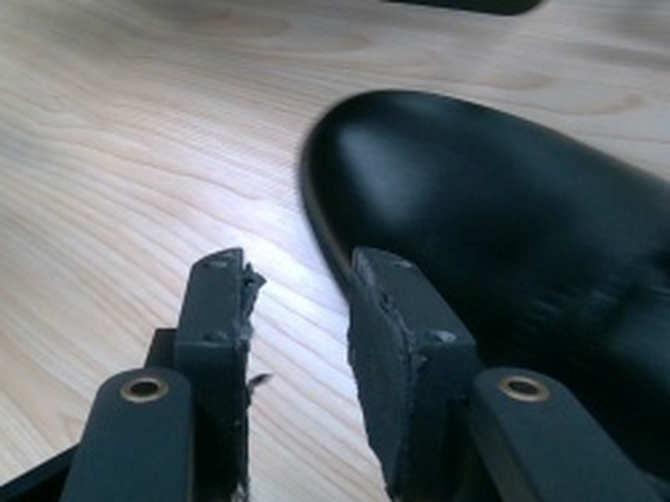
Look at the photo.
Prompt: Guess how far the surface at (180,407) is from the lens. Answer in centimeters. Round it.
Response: Roughly 7 centimeters from the viewpoint.

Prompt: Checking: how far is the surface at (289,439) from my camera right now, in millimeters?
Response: Estimated at 210 millimeters.

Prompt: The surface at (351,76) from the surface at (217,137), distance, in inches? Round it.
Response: That's roughly 3 inches.

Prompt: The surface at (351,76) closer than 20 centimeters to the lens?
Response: No

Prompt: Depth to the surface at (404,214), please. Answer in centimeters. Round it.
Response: About 18 centimeters from the camera.

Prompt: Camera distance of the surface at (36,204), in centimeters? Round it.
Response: Maybe 30 centimeters.

